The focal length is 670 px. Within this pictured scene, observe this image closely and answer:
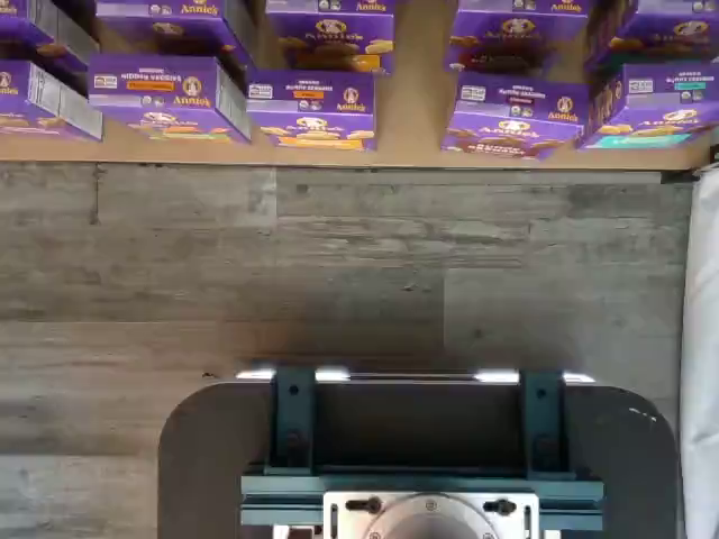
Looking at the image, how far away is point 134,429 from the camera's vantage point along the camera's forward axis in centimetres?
99.2

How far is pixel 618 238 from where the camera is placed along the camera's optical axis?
0.972m

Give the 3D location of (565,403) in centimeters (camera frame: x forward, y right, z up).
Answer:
(62.7, 18.1, -11.2)

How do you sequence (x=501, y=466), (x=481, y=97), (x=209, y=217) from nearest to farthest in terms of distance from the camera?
(x=501, y=466)
(x=481, y=97)
(x=209, y=217)

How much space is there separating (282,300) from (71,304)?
0.308 metres

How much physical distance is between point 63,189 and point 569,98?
2.344ft

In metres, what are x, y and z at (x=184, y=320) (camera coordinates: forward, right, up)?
(0.990, -0.269, -0.057)

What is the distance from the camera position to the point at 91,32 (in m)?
0.911

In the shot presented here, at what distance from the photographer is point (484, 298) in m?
0.979

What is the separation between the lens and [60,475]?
0.995m

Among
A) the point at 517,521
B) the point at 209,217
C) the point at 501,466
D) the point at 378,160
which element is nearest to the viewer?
the point at 517,521

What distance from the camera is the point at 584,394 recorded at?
0.644 m

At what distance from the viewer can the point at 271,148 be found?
35.93 inches

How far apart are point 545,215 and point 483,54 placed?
0.255m

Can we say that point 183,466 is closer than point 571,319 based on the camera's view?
Yes

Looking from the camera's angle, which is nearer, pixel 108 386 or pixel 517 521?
pixel 517 521

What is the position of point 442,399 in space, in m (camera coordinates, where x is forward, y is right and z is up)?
(0.653, 0.070, -0.113)

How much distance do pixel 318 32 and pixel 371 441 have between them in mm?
455

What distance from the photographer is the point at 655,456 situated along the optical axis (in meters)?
0.635

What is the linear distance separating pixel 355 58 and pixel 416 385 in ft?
1.416

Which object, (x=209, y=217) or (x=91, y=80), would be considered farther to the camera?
(x=209, y=217)

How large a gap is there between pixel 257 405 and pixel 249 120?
0.412 m

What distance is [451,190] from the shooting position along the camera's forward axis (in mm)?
979
